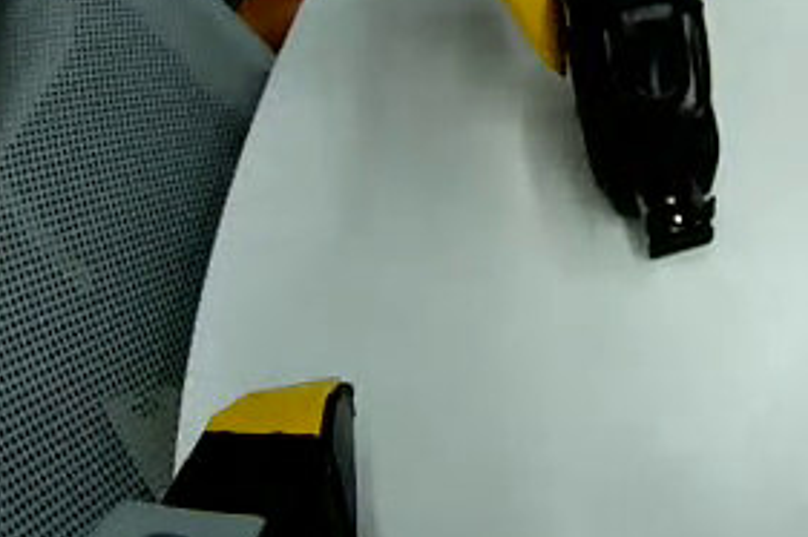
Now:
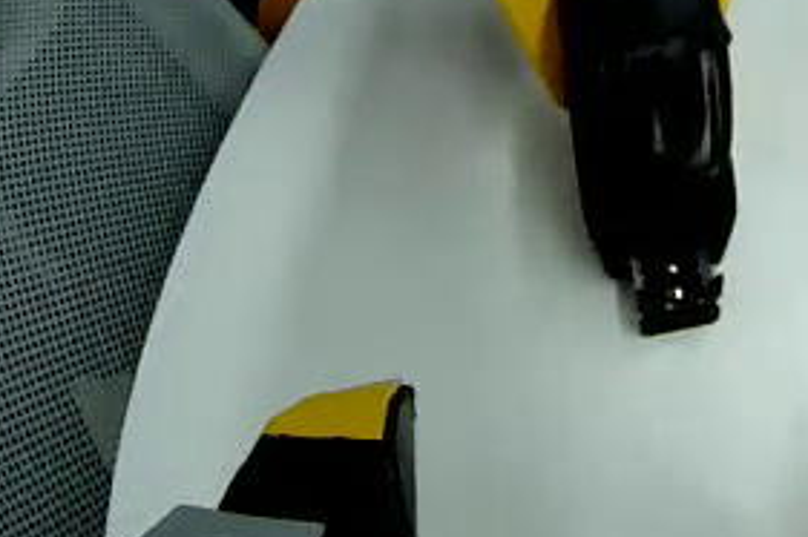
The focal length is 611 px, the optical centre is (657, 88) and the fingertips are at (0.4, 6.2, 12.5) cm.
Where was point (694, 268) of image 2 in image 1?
[689, 197]
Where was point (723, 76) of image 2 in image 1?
[701, 34]
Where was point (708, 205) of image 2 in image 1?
[697, 136]
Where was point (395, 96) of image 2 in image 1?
[401, 87]
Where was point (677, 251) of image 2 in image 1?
[673, 183]
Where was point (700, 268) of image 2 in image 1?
[693, 196]
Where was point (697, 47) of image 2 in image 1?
[679, 11]
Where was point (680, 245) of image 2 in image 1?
[675, 176]
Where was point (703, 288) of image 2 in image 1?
[698, 212]
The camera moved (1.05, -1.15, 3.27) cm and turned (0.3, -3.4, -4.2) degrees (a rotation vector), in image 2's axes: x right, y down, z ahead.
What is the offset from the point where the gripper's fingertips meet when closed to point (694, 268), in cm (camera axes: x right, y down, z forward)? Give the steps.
Same point in image 1: (689, 197)
Lens distortion: small
With the camera's turn undone = (689, 197) rotated by (-0.3, 3.4, 4.2) degrees = (717, 204)
Parallax in y = 204 - 268 = -64 px
Pixels from centre = 204 - 88 = 116 px
Depth = (focal length * move down - pixels from centre * move ahead) / parallax = (611 * (-1.15) - 116 * 3.27) / (-64) = (-702.65 - 379.32) / (-64) = -1081.97 / (-64) = 16.9 cm
Right of the camera ~ 1.1 cm
Down from the camera ~ 5.2 cm
From the fingertips = (right, down, depth) - fingertips = (1.1, 5.2, 16.9) - (0.4, 6.2, 12.5) = (0.7, -1.0, 4.4) cm
Would the fingertips close on that exact spot? no
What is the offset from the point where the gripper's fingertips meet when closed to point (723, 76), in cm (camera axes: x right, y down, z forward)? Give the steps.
Same point in image 1: (701, 34)
Lens distortion: small
With the camera's turn undone = (701, 34) rotated by (-0.3, 3.4, 4.2) degrees = (741, 42)
Parallax in y = 42 - 76 = -34 px
Pixels from centre = 42 - 88 = -46 px
Depth = (focal length * move down - pixels from centre * move ahead) / parallax = (611 * (-1.15) - (-46) * 3.27) / (-34) = (-702.65 - (-150.42)) / (-34) = -552.23 / (-34) = 16.2 cm
Right of the camera = (x - centre x) * depth / focal length = (723 - 657) * 16.2 / 611 = 1.7 cm
Down from the camera = (y - centre y) * depth / focal length = (76 - 88) * 16.2 / 611 = -0.3 cm
From the fingertips = (right, down, depth) - fingertips = (1.7, -0.3, 16.2) - (0.4, 6.2, 12.5) = (1.3, -6.5, 3.7) cm
Would the fingertips close on that exact spot? no
